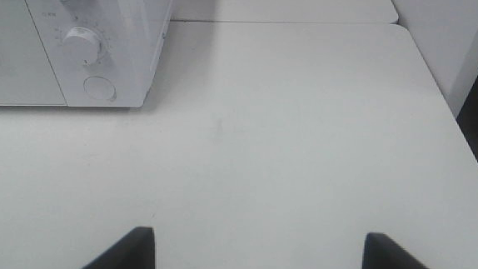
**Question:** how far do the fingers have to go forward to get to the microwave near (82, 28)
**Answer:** 0.352 metres.

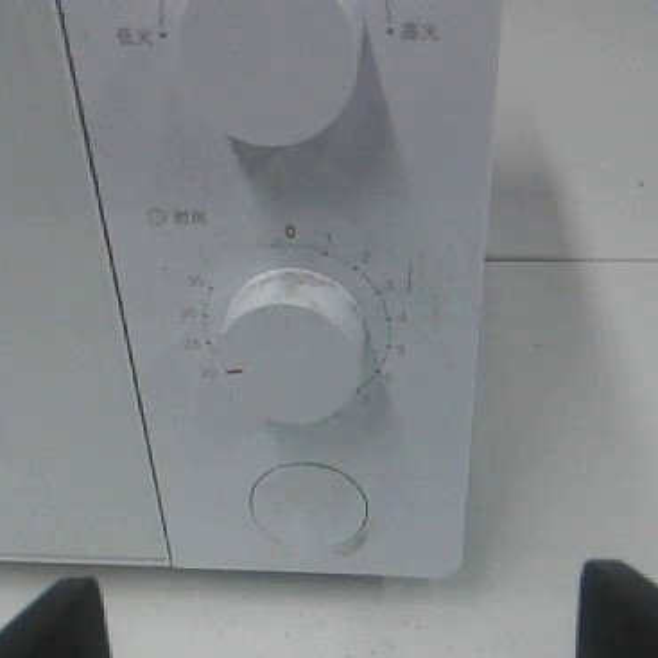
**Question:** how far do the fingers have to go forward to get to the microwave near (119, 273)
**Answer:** 0.122 metres.

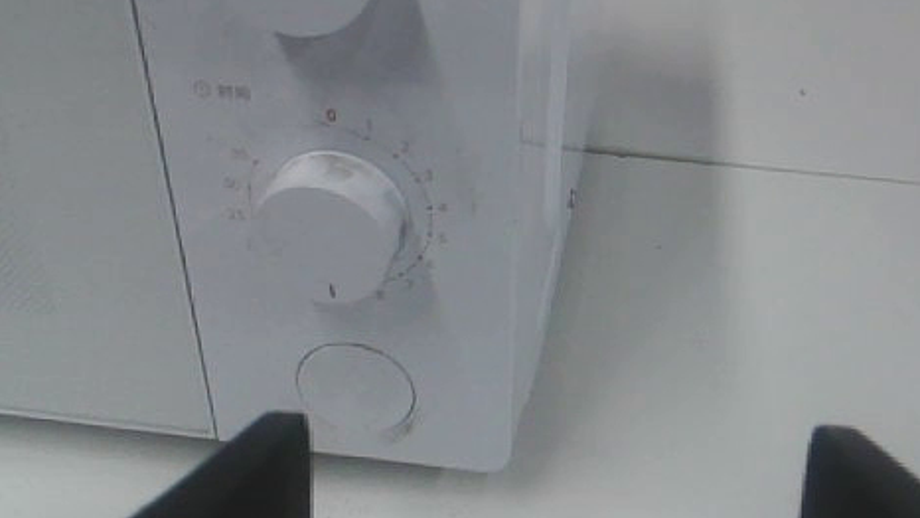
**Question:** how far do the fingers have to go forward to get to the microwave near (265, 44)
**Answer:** 0.136 metres.

